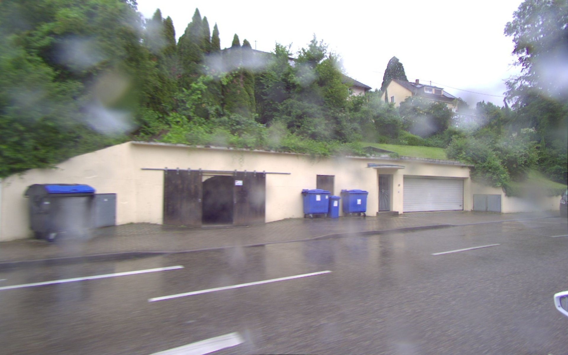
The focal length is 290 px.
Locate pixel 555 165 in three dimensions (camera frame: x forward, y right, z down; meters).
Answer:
(26.12, 24.15, -1.24)

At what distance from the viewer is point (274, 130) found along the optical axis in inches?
595

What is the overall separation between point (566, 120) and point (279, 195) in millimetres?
38424

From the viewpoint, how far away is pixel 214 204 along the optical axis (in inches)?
763

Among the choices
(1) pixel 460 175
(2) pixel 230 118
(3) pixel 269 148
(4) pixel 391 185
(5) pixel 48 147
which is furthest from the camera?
(1) pixel 460 175

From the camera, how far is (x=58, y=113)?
817 cm

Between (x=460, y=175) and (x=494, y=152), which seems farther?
(x=494, y=152)

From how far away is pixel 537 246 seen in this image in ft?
25.6

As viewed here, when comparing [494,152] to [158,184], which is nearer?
[158,184]

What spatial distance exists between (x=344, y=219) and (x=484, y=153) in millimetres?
12345

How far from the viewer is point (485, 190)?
63.6 feet

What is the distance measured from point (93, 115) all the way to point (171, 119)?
136 inches

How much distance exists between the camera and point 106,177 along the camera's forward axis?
10201 millimetres

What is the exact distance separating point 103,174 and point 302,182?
8.24m

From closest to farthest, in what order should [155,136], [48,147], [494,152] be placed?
1. [48,147]
2. [155,136]
3. [494,152]

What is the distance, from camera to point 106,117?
10603 millimetres

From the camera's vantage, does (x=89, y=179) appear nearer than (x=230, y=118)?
Yes

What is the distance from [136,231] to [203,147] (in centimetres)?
412

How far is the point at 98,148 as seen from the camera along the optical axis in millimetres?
9991

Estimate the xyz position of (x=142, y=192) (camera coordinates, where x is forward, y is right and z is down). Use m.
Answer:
(11.38, -5.63, 0.47)

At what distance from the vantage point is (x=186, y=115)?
14.5 metres

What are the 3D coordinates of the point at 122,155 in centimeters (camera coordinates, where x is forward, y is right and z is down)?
(1086, -611, -88)

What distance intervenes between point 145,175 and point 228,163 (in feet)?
11.0
